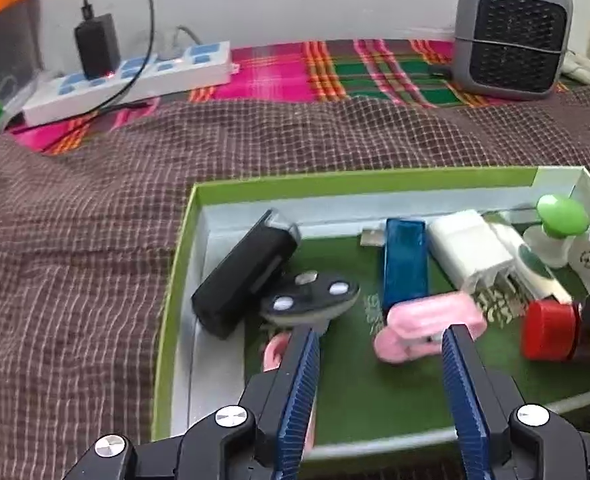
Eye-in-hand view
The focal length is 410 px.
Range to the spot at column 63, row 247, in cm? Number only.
23.7
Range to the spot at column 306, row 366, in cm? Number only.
10.2
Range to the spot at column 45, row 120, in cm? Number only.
40.0
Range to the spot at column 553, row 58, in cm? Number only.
31.8
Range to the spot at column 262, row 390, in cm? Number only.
9.2
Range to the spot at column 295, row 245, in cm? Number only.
20.2
